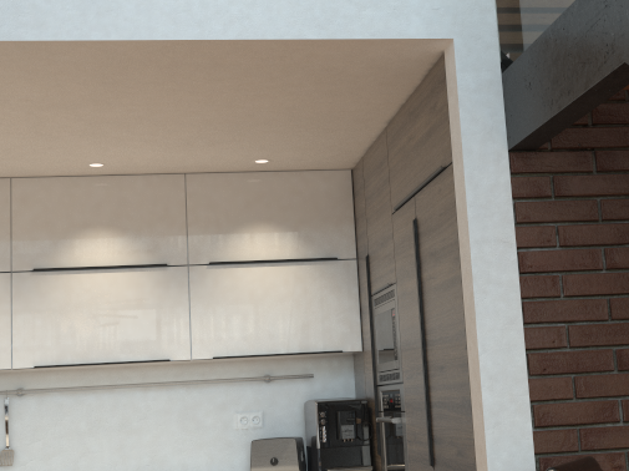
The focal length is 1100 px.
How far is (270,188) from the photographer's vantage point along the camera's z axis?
18.7 ft

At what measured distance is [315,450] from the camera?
5435mm

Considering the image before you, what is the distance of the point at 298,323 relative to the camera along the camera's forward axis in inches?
220

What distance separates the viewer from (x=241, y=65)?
3.90 m

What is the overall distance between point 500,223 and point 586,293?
1.20 ft

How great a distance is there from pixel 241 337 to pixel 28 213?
4.00 ft

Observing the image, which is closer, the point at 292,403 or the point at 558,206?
the point at 558,206

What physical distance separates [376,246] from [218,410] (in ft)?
4.34

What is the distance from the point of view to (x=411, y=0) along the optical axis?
373 cm

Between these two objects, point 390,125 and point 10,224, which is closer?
point 390,125

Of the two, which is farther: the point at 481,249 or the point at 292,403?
the point at 292,403

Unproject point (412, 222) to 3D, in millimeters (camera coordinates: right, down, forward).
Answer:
(390, -52, 4365)

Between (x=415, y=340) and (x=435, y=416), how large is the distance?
389 millimetres

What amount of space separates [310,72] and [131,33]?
0.74m

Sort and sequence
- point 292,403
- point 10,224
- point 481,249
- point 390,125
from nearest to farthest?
point 481,249 < point 390,125 < point 10,224 < point 292,403

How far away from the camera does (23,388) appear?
568 centimetres

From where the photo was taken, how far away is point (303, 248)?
566 centimetres

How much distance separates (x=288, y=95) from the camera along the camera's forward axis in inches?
170

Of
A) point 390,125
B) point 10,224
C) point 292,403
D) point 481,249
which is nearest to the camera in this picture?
point 481,249

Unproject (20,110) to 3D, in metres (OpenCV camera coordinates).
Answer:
(-1.15, -0.49, 4.33)

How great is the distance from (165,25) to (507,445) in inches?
68.8

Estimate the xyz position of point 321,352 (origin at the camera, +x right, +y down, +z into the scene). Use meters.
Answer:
(0.04, 0.58, 5.58)

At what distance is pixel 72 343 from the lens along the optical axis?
5439mm
